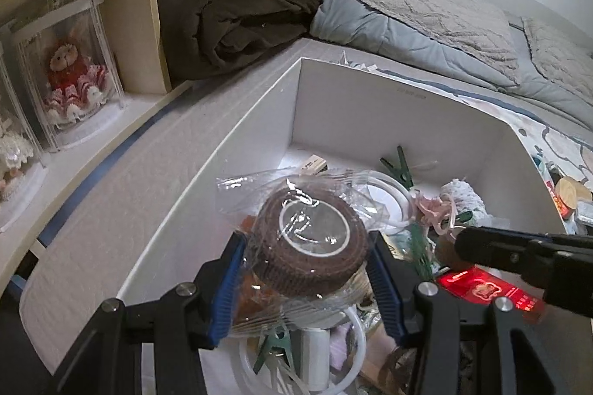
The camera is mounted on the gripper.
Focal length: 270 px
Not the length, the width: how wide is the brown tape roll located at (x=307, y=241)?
4.3 centimeters
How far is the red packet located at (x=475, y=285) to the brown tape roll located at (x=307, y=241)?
15.6 centimeters
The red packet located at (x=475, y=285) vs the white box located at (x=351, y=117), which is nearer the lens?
the red packet
